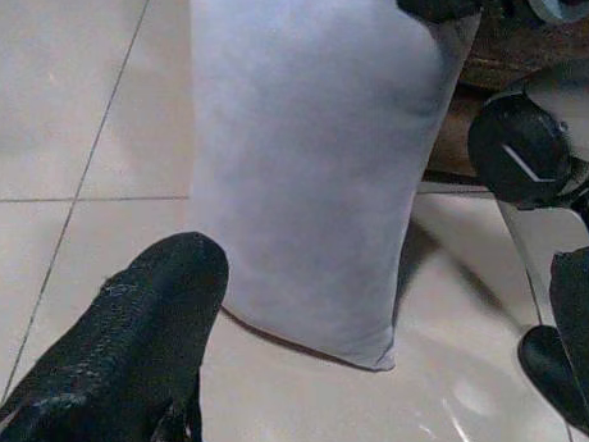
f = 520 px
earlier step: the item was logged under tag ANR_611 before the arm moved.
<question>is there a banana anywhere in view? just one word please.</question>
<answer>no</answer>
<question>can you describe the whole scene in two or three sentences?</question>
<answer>a greyish-blue pillow is over a shiny floor of pale tiles with dark grout lines. black gripper fingers poke in from the lower left and the right edge, and there are white and black robot parts on the right. something brown that looks like wood is in the upper right.</answer>
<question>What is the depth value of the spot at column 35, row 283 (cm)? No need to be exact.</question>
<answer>66</answer>
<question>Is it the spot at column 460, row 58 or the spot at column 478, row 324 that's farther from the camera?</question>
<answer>spot at column 478, row 324</answer>
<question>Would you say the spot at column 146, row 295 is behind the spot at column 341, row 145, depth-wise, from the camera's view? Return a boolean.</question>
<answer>False</answer>
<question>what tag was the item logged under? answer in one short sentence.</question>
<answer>it was logged under tag ANR_611.</answer>
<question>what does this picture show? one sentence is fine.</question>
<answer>it shows a soft greyish pillow above a light tiled floor, with black gripper fingers and parts of a robot around it.</answer>
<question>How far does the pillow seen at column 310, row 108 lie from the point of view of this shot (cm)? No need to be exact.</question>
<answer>39</answer>
